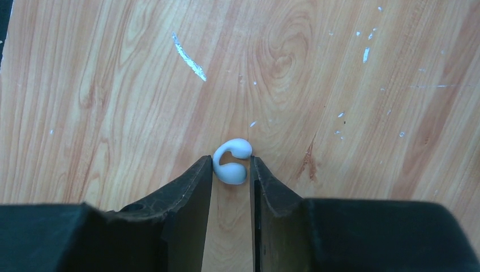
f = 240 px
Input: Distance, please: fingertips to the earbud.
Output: 0.006 m
